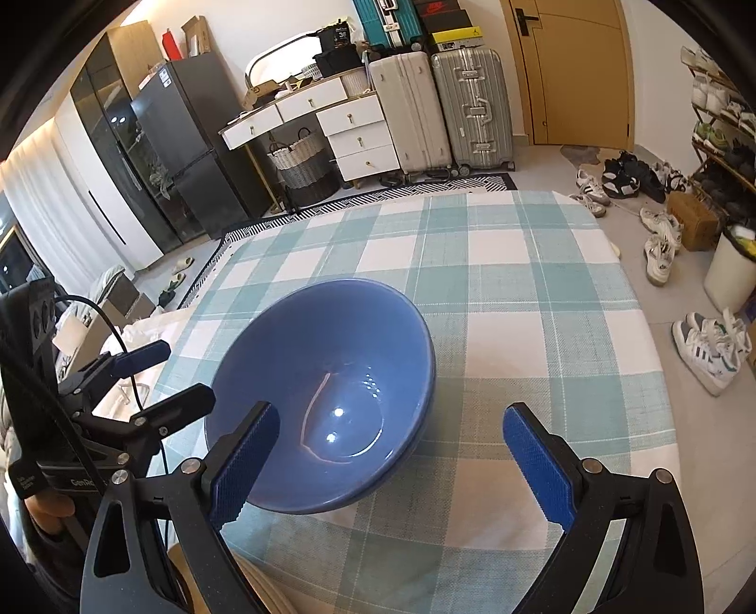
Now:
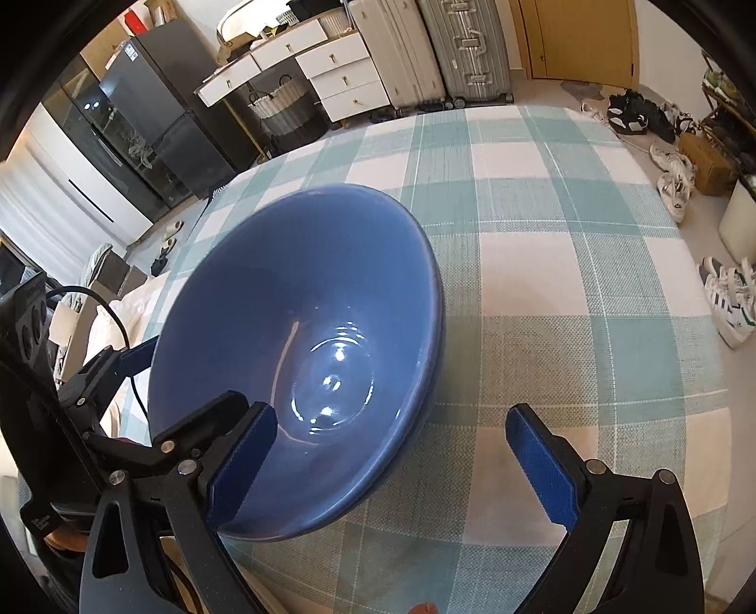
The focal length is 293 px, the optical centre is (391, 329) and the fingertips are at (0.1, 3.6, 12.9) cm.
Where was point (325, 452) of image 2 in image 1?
[342, 470]
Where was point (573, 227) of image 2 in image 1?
[543, 307]
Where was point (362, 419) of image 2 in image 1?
[372, 449]
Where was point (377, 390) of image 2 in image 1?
[385, 428]
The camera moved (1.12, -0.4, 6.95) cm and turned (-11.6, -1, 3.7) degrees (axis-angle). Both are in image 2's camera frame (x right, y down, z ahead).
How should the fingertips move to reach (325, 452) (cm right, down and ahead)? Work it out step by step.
In image 1: (342, 470)
Lens distortion: too large to triangulate
Depth by eye: about 15.8 cm
Right of the camera: about -3.9 cm
Down from the camera: about 7.2 cm
Offset = (right, down, depth) - fingertips = (-3.9, 7.2, 15.8) - (0.1, 3.6, 12.9) = (-4.0, 3.6, 2.9) cm
Would the fingertips close on that exact spot? no
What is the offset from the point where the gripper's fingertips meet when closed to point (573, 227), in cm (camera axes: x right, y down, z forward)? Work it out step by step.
In image 1: (543, 307)
Lens distortion: too large to triangulate
Depth by eye: about 21.2 cm
Right of the camera: about 16.2 cm
Down from the camera: about -9.1 cm
Offset = (right, down, depth) - fingertips = (16.2, -9.1, 21.2) - (0.1, 3.6, 12.9) = (16.1, -12.7, 8.3) cm
Would the fingertips close on that exact spot? no
